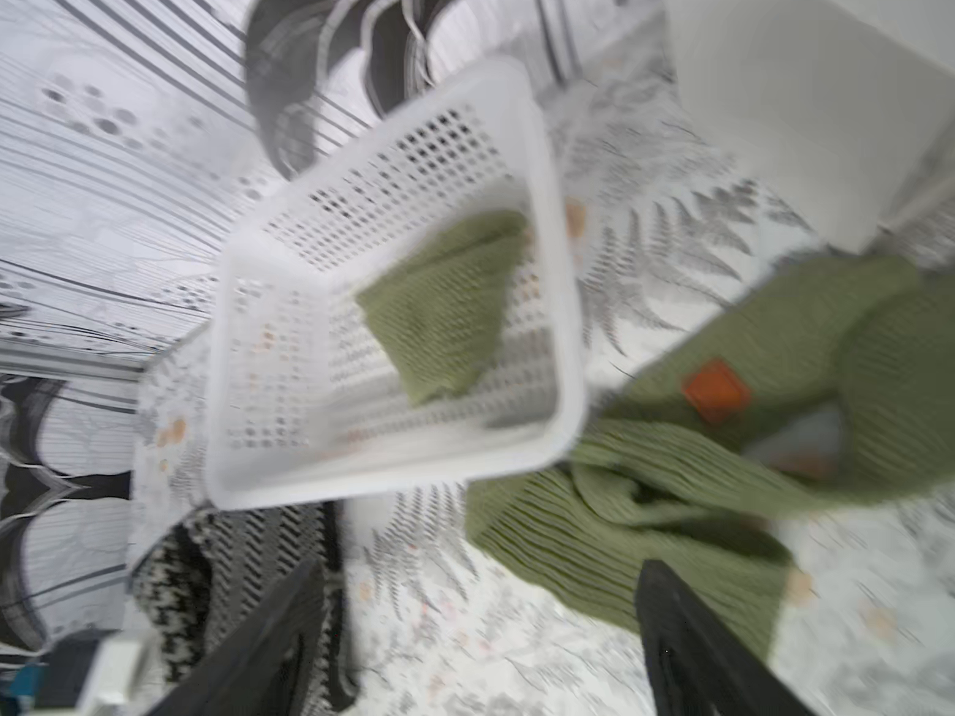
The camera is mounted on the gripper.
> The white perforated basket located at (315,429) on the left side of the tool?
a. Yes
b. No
a. Yes
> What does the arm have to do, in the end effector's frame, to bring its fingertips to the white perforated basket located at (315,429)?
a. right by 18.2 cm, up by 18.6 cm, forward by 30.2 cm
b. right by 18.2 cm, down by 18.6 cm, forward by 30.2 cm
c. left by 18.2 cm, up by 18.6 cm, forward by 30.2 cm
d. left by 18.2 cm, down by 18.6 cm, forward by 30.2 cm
d. left by 18.2 cm, down by 18.6 cm, forward by 30.2 cm
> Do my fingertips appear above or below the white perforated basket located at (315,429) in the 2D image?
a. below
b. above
a. below
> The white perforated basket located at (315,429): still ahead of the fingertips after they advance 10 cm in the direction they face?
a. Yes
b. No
a. Yes
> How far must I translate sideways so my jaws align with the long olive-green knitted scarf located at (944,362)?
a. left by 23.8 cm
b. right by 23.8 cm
b. right by 23.8 cm
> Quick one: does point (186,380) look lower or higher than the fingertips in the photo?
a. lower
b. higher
b. higher
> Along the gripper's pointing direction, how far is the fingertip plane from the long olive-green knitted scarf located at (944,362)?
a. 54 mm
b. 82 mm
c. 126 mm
c. 126 mm
